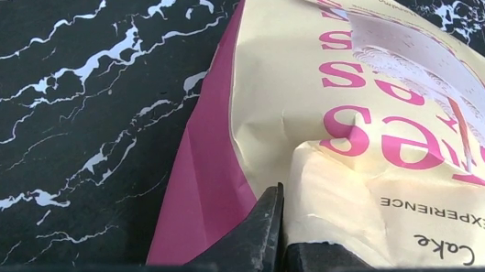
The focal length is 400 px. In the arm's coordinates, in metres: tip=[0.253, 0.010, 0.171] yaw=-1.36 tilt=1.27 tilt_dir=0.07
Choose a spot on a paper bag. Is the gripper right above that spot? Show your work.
Paper bag: pixel (350, 106)
Going straight down, the gripper lands at: (282, 201)
Error right in the image ≈ 0.017 m
Error up in the image ≈ 0.032 m
Image right, in the arm's axes = (cos(yaw), sin(yaw)) = (cos(-1.36), sin(-1.36)) = (0.209, -0.978)
Image up, in the arm's axes = (-sin(yaw), cos(yaw)) = (0.978, 0.209)
Move = error right · image right + error up · image up = 0.017 · (0.209, -0.978) + 0.032 · (0.978, 0.209) = (0.035, -0.010) m
Target = tip + move = (0.253, 0.010) + (0.035, -0.010) = (0.288, 0.000) m
Length of the move = √(0.035² + (-0.010)²) = 0.036 m
Lined up (within 0.02 m)? 0.036 ≥ 0.02, so no
